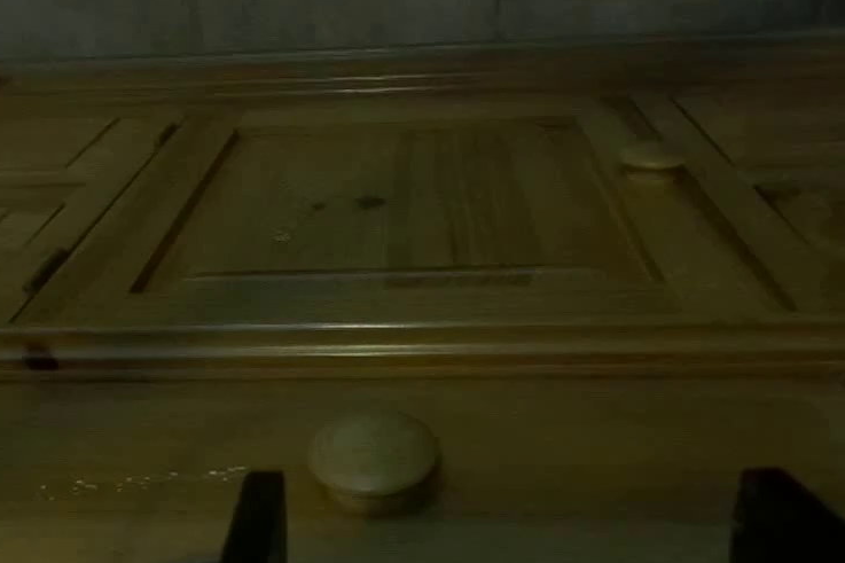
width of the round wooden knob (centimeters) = 4.6
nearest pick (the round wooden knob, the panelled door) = round wooden knob
